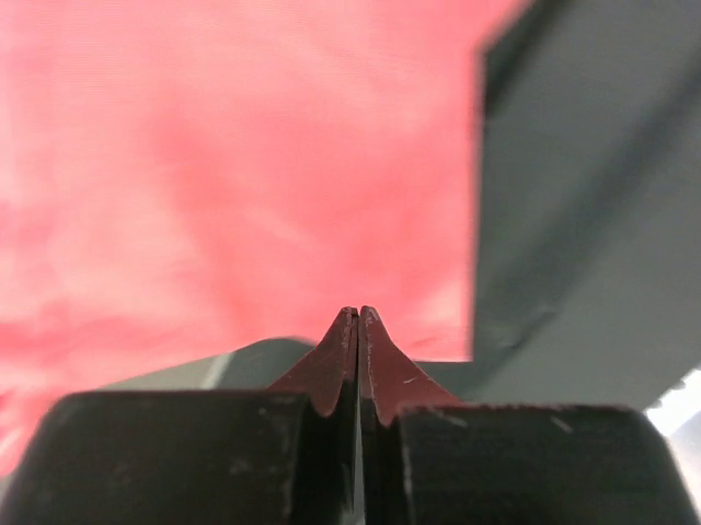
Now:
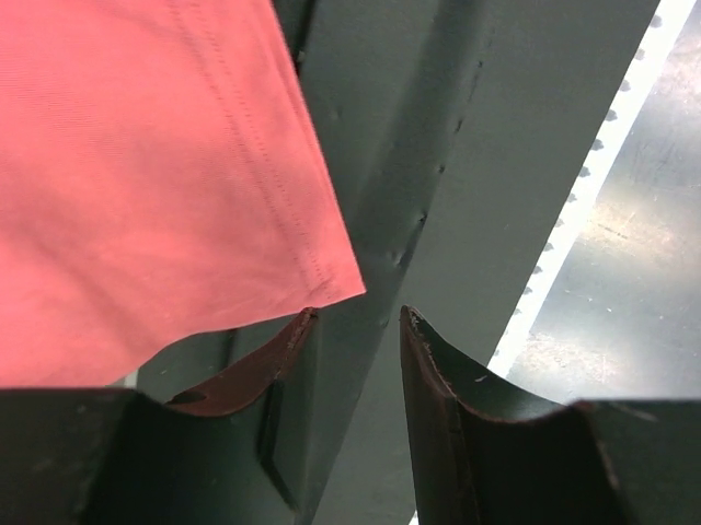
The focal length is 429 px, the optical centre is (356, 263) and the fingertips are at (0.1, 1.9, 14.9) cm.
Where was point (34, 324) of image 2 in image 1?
[166, 289]
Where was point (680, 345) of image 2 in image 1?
out of view
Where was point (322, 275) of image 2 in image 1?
[431, 331]
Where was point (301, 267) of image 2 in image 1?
[413, 318]
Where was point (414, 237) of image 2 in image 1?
[532, 330]
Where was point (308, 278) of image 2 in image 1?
[417, 330]
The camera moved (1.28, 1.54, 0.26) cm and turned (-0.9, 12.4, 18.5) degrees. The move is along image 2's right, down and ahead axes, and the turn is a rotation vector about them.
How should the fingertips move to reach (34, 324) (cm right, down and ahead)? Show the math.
Same point in image 1: (166, 289)
Lens distortion: small
Corrected for the turn = (166, 289) rotated by (0.9, -12.4, -18.5) degrees = (64, 368)
Disparity in y = 368 − 324 = 44 px
Pixels from centre = 368 − 263 = 105 px
Depth = (focal length × move down − pixels from centre × move ahead) / disparity = (429 × 1.54 − 105 × 0.26) / 44 = (660.66 − 27.3) / 44 = 633.36 / 44 = 14.4 cm
Right of the camera ≈ -11.0 cm
Down from the camera ≈ 2.1 cm
Offset = (right, down, depth) − fingertips = (-11.0, 2.1, 14.4) − (0.1, 1.9, 14.9) = (-11.1, 0.2, -0.5) cm
Between the fingers? no
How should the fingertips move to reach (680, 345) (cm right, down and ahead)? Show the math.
Same point in image 1: out of view, so can't triangulate
Depth by eye ≈ 21.6 cm
Right of the camera ≈ 16.6 cm
Down from the camera ≈ 4.2 cm
Offset = (right, down, depth) − fingertips = (16.6, 4.2, 21.6) − (0.1, 1.9, 14.9) = (16.5, 2.3, 6.7) cm
Between the fingers? no
